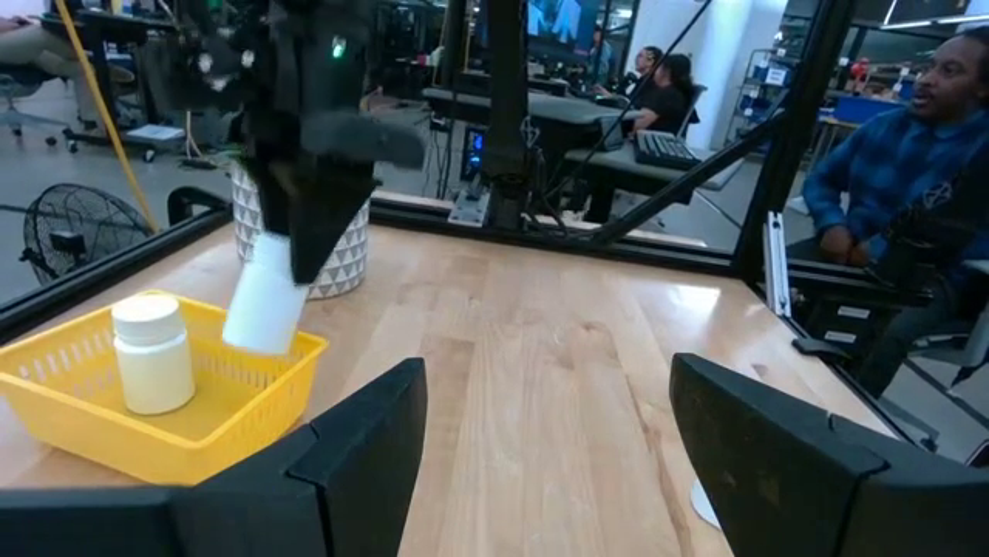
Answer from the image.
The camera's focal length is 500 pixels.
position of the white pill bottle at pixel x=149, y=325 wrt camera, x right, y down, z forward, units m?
(-0.214, 0.026, 0.303)
